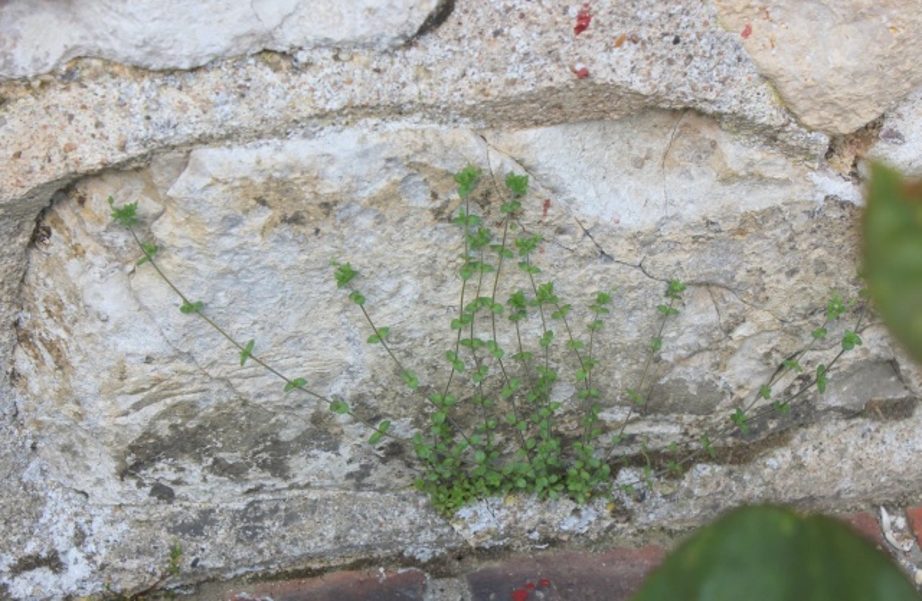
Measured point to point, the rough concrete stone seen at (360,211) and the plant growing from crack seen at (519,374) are 5 inches apart.
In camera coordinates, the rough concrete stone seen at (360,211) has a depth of 23 inches.
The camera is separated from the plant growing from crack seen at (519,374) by 26 inches.
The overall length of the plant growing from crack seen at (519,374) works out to 13 inches.
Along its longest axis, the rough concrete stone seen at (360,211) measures 15 inches.
